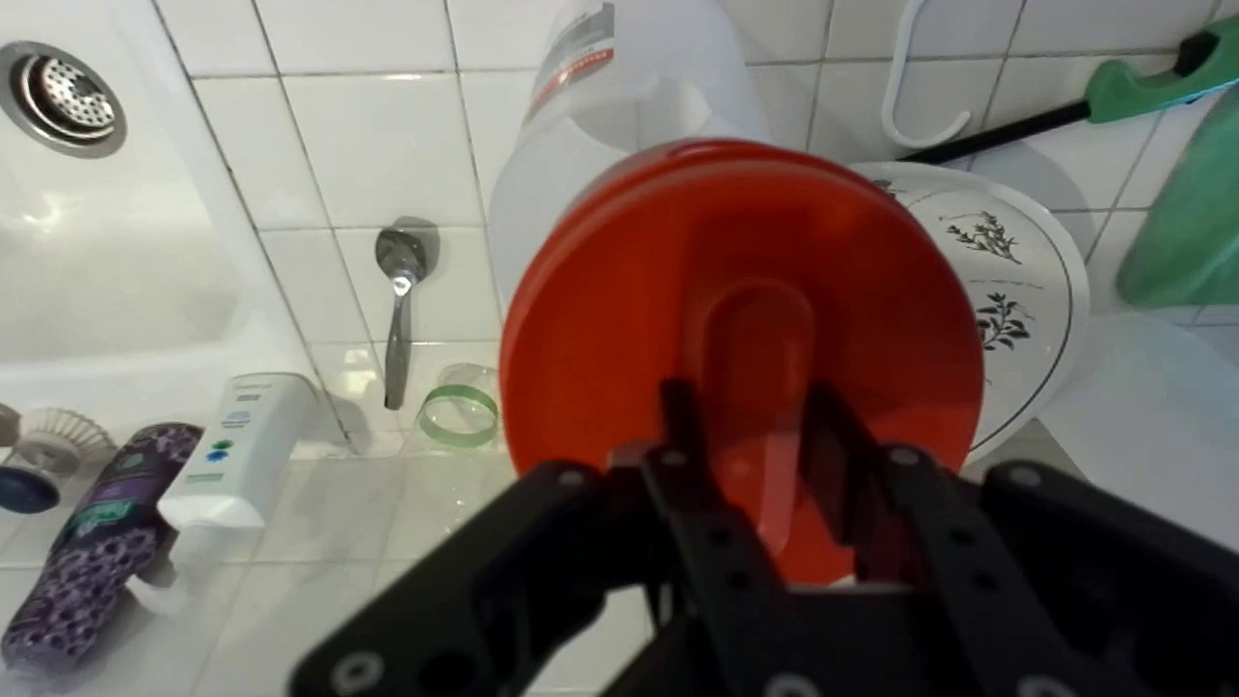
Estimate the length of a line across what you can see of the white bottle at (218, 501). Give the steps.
Actual size: about 20.6 cm
Edges: (154, 610), (294, 375)
Size in pixels = sqrt((294 - 154)^2 + (610 - 375)^2) = 274 px
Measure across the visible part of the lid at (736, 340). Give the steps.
Actual size: about 11.2 cm
Edges: (534, 258), (971, 437)
Size in pixels = sqrt((971 - 534)^2 + (437 - 258)^2) = 472 px
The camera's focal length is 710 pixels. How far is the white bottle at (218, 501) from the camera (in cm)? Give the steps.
Distance from the camera = focal length * actual size / size in pixels = 710 * 20.6 / 274 = 53.4 cm
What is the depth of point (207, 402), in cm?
63.8
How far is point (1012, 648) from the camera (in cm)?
7.5
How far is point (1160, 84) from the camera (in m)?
0.43
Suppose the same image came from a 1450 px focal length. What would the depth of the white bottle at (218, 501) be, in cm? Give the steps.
Distance from the camera = focal length * actual size / size in pixels = 1450 * 20.6 / 274 = 109.0 cm
